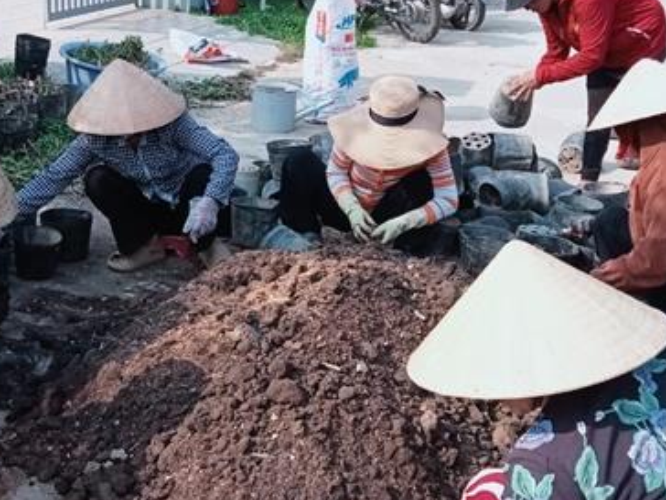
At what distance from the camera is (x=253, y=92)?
7426 millimetres

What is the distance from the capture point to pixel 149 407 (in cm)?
324

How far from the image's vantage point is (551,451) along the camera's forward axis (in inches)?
81.0

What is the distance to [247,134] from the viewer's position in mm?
7226

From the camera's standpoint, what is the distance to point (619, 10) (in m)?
5.88

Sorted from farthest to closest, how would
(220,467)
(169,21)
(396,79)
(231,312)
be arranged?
1. (169,21)
2. (396,79)
3. (231,312)
4. (220,467)

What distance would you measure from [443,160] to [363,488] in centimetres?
200

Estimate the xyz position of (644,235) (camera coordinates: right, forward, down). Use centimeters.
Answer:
(110, 394, -5)

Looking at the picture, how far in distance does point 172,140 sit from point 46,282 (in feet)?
2.81

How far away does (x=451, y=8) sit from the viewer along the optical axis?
37.6ft

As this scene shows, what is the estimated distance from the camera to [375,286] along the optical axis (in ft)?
12.3

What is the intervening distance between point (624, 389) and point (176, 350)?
174 cm

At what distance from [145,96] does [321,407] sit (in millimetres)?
1952

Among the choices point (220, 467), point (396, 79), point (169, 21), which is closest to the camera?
point (220, 467)

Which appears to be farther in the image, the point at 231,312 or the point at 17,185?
the point at 17,185

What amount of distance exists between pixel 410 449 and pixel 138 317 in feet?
4.52

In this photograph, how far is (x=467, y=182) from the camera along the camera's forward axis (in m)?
5.49

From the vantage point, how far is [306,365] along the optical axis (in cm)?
323

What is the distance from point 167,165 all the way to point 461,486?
2.24m

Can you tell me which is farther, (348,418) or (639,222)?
(639,222)

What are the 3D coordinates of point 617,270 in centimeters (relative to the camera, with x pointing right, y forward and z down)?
(102, 399, 8)

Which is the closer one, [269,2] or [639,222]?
[639,222]

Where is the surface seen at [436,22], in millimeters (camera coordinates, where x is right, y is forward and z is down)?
(1013, 10985, -2269)
